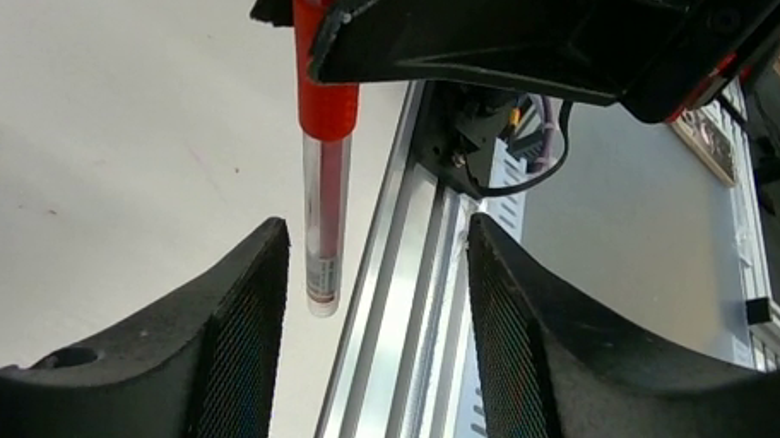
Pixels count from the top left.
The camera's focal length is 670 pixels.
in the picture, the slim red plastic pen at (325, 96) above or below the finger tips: above
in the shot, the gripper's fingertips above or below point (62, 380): above
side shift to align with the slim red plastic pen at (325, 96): 0.7 centimetres left
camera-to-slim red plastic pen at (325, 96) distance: 10.8 centimetres
